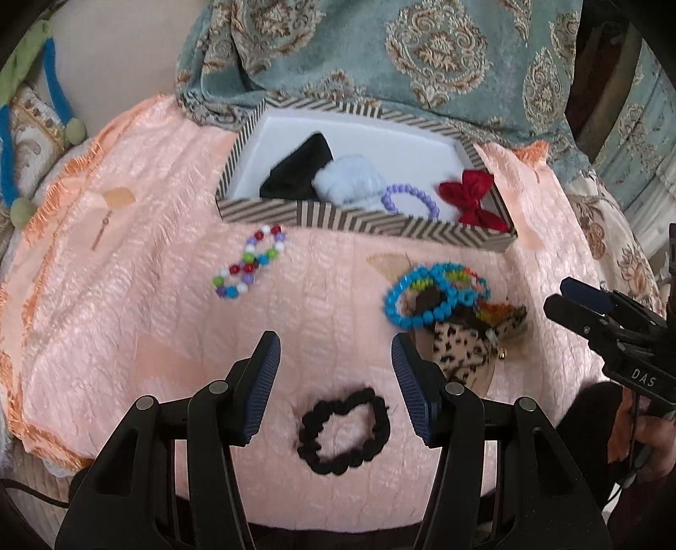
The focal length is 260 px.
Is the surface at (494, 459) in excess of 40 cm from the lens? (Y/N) N
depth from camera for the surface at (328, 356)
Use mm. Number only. 190
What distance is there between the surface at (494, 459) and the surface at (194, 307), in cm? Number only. 29.6
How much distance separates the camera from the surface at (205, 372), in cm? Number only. 16.9
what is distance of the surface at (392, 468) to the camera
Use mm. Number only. 153
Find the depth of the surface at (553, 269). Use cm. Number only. 27.9
